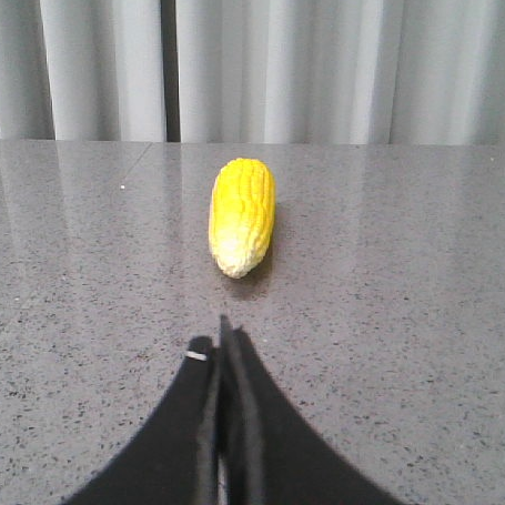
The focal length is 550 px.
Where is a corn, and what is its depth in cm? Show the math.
Pixel: (242, 215)
Opposite edges: (209, 215), (274, 221)
Apparent size = √((274 - 209)² + (221 - 215)²) = 65 px
Physical size ≈ 4.7 cm
Depth = focal length × physical size / apparent size = 550 × 4.7 / 65 = 39.8 cm
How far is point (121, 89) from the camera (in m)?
0.753
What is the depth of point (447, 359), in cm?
28.4
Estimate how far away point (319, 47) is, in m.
0.700
